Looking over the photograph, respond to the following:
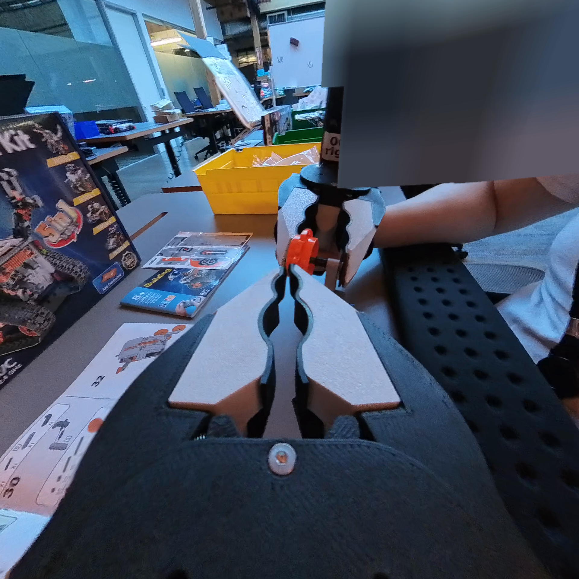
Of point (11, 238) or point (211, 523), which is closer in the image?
point (211, 523)

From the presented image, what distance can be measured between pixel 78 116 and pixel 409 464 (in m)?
5.885

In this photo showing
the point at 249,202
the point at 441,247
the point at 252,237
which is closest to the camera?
the point at 441,247

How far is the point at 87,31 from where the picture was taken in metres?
4.028

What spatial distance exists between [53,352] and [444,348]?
43.3 centimetres

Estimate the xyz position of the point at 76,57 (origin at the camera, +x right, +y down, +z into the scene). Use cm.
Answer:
(-339.3, -369.6, 387.5)

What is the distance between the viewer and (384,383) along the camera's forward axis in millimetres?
69

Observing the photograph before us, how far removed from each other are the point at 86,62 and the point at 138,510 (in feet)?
21.029

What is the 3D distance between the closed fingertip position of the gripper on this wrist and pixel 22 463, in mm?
267

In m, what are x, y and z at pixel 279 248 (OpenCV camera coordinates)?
(-0.007, -0.030, 0.175)

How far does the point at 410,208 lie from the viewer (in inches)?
12.88

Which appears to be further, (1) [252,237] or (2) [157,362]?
(1) [252,237]

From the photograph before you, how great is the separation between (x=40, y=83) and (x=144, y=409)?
5.642m

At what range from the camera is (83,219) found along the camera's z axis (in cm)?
33.3

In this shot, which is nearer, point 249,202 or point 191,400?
point 191,400

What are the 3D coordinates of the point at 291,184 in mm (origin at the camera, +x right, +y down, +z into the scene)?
(2, -99, 229)

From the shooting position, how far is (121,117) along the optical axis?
183.67 inches

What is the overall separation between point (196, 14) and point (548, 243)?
6.873 meters

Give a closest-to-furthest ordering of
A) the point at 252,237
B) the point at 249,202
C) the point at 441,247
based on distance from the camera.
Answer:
1. the point at 441,247
2. the point at 252,237
3. the point at 249,202

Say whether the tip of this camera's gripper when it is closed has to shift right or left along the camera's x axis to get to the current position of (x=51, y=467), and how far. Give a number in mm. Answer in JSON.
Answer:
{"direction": "left", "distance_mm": 187}

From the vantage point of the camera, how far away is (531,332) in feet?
0.750

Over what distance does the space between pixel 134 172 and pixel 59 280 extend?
5229 mm

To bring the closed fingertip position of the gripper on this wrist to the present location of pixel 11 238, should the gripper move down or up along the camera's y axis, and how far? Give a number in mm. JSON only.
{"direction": "up", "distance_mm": 41}

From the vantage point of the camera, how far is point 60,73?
143.85 inches

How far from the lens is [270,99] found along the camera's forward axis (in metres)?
4.561

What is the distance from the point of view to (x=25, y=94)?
1368mm

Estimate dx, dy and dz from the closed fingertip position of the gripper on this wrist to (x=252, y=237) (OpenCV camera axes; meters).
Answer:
(-0.071, -0.088, 0.322)
